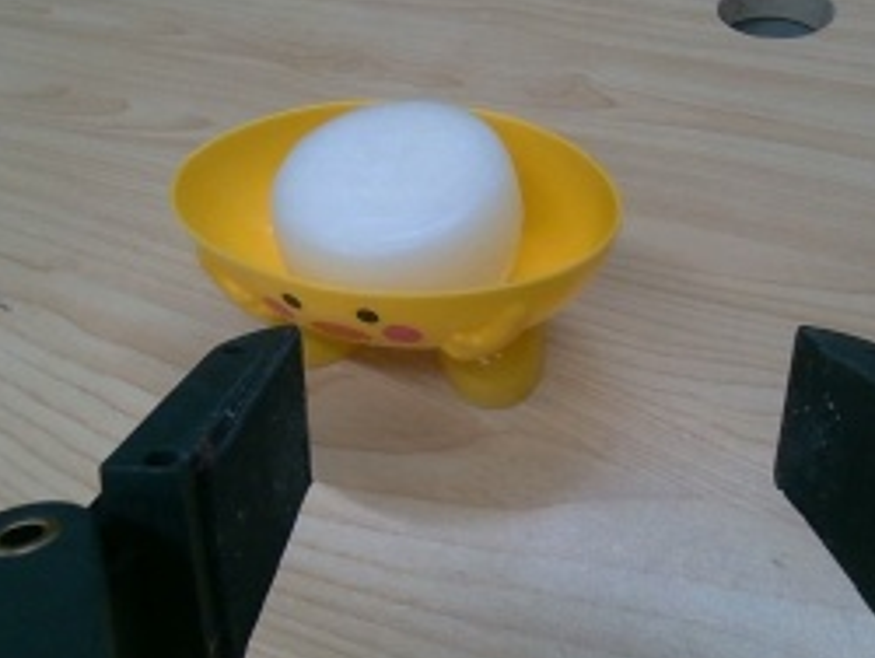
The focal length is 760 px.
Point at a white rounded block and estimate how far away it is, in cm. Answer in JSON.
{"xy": [397, 194], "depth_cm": 18.7}
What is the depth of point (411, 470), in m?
0.213
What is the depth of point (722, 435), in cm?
20.8
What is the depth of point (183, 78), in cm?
36.1
